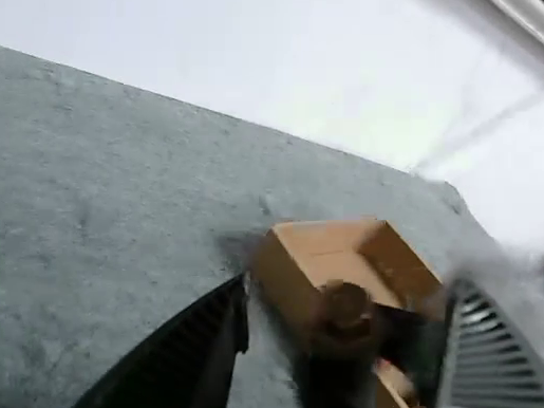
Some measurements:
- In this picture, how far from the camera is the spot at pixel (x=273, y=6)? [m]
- About 0.450 metres from the camera.
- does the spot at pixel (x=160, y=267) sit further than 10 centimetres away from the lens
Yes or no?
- yes
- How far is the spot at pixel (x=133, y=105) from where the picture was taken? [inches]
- That's 16.7 inches.
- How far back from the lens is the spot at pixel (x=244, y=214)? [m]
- I'd say 0.387 metres.
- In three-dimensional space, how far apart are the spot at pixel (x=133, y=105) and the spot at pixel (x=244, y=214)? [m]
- Approximately 0.143 metres.
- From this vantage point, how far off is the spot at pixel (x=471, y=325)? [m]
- Estimated at 0.102 metres.
